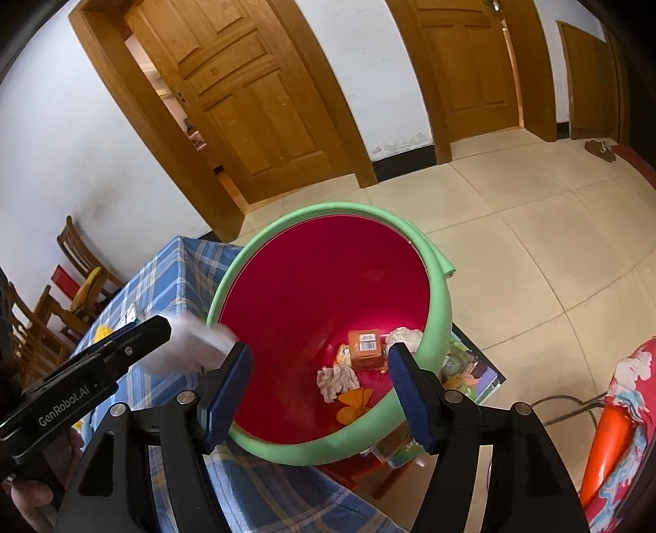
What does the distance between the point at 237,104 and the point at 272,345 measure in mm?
1400

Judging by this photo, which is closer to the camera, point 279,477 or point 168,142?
point 279,477

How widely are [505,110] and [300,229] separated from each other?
1.802 metres

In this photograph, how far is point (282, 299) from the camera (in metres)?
0.330

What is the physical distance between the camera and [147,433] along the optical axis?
5.8 centimetres

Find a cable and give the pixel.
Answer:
(579, 411)

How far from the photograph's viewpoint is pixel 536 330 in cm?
51.4

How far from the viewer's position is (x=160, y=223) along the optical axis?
4.366ft

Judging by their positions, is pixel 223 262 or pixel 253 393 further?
pixel 223 262

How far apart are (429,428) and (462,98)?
1.687 meters

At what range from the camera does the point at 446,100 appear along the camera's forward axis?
1.059 m

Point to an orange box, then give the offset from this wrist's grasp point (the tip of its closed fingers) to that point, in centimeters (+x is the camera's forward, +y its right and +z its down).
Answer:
[366,349], offset (23.9, 6.5, 6.6)

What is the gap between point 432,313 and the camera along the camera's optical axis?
5.66 inches

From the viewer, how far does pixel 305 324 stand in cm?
37.0

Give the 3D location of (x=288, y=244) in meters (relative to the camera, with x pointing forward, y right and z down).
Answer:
(0.295, -0.040, -0.042)

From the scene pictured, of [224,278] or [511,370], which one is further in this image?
[511,370]

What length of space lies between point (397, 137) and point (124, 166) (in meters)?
1.481

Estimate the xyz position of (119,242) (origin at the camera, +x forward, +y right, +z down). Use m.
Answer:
(1.375, -1.449, -0.273)

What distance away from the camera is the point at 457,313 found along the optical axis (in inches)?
26.35
